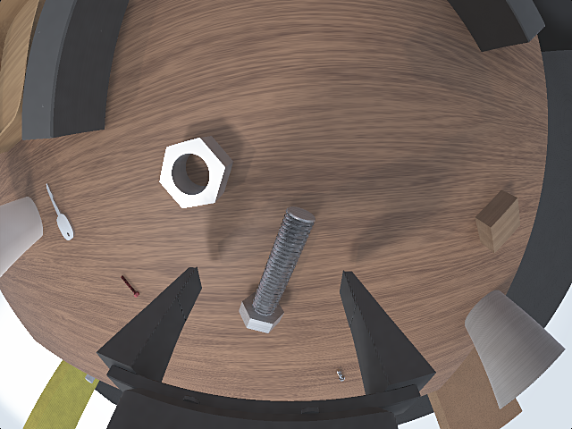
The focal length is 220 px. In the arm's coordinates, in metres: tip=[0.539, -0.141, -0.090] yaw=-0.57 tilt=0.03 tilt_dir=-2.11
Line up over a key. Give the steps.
Key: pixel (62, 218)
Spot straight below the gripper: (269, 278)
Offset right in the picture ≈ -0.188 m
Offset up in the picture ≈ 0.029 m
Picture right, in the arm's axes = (cos(yaw), sin(yaw)) = (cos(-0.57), sin(-0.57)) = (0.842, -0.540)
Picture up, in the arm's axes = (-sin(yaw), cos(yaw)) = (0.540, 0.842)
Move = offset right × picture right + offset up × picture up = -0.188 × (0.842, -0.540) + 0.029 × (0.540, 0.842) = (-0.143, 0.126) m
New position = tip + move = (0.539, -0.141) + (-0.143, 0.126) = (0.396, -0.015) m
Length of the move = √((-0.143)² + 0.126²) = 0.191 m
Lined up before the move (within 0.02 m)? 0.191 ≥ 0.02, so no
